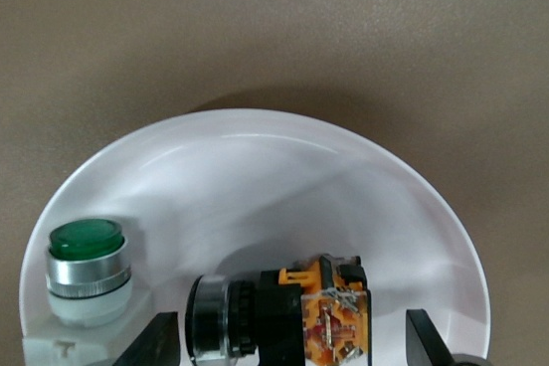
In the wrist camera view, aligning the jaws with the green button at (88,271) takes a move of 71 mm left and 29 mm up.
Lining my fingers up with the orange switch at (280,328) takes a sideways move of 3 mm left.
